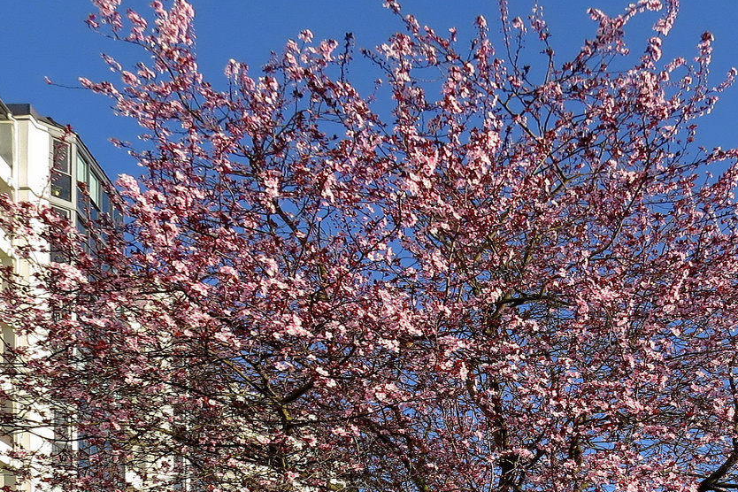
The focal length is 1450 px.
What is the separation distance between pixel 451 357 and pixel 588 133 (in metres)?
2.92

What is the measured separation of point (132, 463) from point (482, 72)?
195 inches

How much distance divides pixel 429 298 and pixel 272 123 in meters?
2.42

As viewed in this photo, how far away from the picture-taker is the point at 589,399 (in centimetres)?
1204

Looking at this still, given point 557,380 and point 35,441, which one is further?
point 35,441

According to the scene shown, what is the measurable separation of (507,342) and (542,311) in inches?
47.2

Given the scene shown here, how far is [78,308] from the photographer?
13.2 m

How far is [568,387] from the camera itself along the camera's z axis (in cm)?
1206

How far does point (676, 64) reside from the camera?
13.9 metres

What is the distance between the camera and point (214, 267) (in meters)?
12.6

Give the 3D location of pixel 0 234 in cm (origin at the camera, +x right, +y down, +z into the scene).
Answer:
(-1164, -37, 4725)

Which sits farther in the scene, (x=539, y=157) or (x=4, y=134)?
(x=4, y=134)

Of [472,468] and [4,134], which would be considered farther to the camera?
[4,134]

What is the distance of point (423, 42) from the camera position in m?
14.1

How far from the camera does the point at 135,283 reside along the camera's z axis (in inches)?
512

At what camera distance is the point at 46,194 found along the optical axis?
50.0 m

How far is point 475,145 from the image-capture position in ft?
42.6

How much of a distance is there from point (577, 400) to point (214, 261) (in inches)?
130

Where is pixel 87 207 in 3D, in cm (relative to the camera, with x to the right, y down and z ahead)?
(-834, -116, 4402)

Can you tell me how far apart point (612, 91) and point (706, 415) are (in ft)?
10.7

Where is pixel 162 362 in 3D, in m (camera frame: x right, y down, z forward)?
(-1.82, 1.03, 13.09)

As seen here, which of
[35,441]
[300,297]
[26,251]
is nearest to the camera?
[300,297]

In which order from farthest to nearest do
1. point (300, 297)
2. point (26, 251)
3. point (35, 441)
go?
point (35, 441) → point (26, 251) → point (300, 297)
